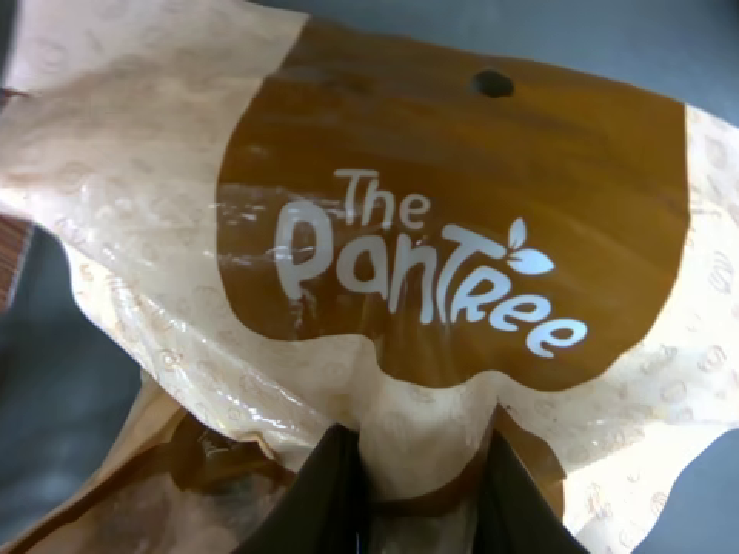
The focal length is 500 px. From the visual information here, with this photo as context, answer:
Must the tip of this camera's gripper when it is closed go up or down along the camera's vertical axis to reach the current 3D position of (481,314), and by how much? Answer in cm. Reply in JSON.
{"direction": "up", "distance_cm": 2.8}

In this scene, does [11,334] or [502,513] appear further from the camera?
[11,334]

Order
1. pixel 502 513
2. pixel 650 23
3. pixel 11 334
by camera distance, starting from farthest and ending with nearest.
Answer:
pixel 11 334
pixel 650 23
pixel 502 513

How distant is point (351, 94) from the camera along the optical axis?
78mm

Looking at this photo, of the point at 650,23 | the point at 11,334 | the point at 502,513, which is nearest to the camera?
the point at 502,513

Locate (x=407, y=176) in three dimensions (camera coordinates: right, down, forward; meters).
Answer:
(0.006, -0.015, 0.073)

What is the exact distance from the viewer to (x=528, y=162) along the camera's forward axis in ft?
0.241

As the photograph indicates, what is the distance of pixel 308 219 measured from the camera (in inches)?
2.92

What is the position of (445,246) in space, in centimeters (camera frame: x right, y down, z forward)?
(1.1, -0.4, 7.2)

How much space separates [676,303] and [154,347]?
81mm

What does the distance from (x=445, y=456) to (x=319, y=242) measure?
37mm

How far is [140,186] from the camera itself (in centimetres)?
8.0

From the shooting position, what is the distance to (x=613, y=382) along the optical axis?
0.074 m

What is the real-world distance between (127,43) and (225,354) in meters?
0.056

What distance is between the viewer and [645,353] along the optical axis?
7.3 cm

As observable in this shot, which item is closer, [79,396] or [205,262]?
[205,262]

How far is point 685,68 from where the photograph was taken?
8.5 centimetres

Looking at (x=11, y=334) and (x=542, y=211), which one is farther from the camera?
(x=11, y=334)

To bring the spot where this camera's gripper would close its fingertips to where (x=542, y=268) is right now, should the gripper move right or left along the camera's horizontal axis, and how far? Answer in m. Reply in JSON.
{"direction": "right", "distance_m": 0.018}

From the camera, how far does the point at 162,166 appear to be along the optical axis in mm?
80

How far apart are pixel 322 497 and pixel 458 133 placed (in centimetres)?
5.5

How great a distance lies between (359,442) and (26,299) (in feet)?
0.270

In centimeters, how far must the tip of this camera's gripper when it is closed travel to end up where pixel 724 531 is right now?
7.1

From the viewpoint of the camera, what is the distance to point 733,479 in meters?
0.097

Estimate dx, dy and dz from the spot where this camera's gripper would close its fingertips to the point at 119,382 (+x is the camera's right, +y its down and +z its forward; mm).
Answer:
(-62, -11, 20)

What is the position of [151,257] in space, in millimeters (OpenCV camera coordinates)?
(-33, -3, 79)

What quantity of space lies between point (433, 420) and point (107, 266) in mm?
55
